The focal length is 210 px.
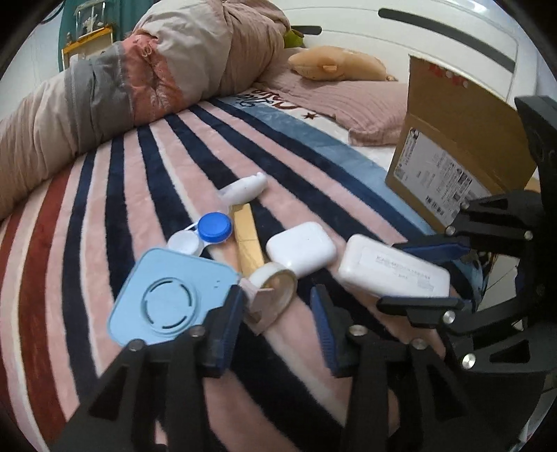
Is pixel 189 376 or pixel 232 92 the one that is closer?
pixel 189 376

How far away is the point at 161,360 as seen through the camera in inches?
2.50

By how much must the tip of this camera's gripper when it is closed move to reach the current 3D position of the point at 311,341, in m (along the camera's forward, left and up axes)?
(0.001, -0.023, -0.038)

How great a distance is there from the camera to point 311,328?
13.8cm

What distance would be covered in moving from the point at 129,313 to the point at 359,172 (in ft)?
0.971

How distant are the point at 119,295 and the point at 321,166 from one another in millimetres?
264

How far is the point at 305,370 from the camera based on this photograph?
0.388ft

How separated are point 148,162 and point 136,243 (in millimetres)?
171

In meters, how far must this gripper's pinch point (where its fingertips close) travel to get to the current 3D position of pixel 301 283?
0.036

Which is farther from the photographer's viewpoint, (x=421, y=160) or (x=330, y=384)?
(x=421, y=160)

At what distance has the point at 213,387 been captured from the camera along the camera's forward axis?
10.6 centimetres

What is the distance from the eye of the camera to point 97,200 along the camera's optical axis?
0.214 metres

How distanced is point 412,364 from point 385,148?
0.361 m

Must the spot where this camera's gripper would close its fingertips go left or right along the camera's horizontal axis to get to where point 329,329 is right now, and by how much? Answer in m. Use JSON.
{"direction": "right", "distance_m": 0.022}

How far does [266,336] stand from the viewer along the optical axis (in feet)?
0.439

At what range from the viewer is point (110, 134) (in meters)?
0.333

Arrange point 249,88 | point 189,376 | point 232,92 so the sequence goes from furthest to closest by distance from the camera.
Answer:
point 249,88 > point 232,92 > point 189,376

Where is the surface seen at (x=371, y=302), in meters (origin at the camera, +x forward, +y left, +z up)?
(0.149, -0.072, -0.052)

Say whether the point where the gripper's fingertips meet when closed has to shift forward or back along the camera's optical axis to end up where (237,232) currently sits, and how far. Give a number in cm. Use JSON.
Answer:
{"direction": "forward", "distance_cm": 4.3}

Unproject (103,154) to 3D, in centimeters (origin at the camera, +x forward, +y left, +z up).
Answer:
(30.3, 35.7, 16.6)

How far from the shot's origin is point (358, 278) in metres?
0.120

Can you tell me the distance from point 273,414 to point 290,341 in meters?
0.053

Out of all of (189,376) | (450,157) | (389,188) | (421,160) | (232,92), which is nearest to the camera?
(189,376)

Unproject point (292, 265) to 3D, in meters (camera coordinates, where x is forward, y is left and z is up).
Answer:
(0.157, -0.011, -0.022)

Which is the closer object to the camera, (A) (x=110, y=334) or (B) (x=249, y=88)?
(A) (x=110, y=334)

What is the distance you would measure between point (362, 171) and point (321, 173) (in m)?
0.064

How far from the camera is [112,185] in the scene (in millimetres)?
235
